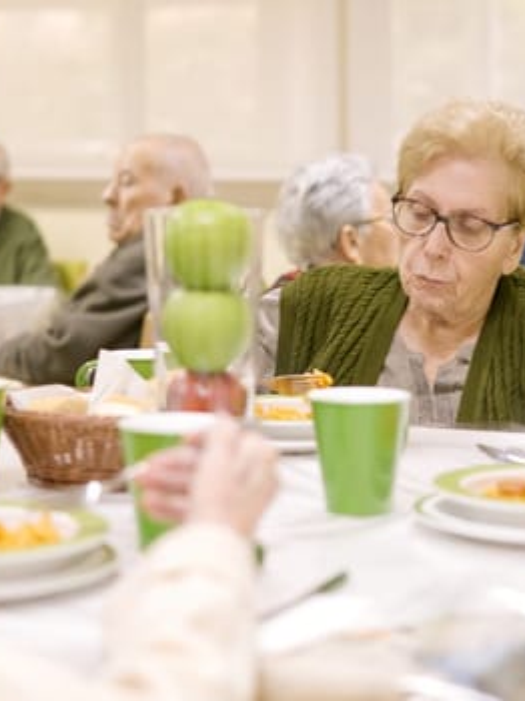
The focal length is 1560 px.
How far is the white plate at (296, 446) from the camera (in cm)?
188.5
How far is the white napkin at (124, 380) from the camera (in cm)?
187.3
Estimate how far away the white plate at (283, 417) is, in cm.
191.2
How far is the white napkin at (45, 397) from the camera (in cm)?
188.5
